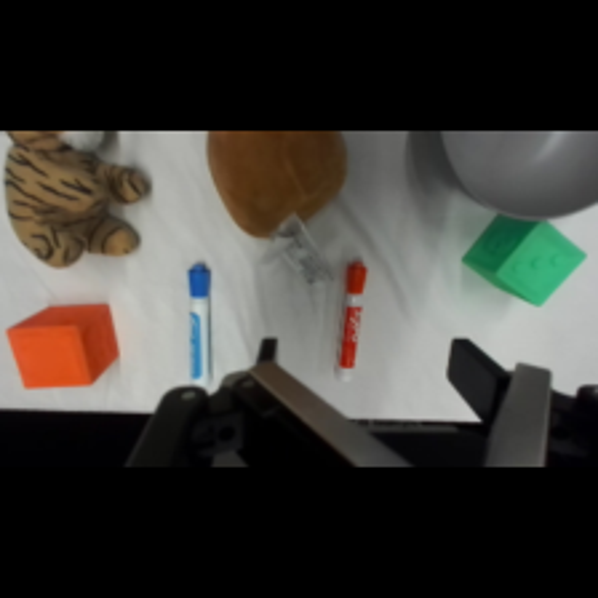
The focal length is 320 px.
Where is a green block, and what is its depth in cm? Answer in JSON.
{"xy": [524, 257], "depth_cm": 26.3}
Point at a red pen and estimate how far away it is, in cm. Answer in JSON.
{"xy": [351, 316], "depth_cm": 31.1}
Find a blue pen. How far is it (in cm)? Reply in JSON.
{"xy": [198, 321], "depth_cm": 31.1}
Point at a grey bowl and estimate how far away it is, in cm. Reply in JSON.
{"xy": [513, 166], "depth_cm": 26.9}
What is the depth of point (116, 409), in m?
0.34
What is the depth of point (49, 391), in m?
0.33
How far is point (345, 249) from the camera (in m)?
0.30
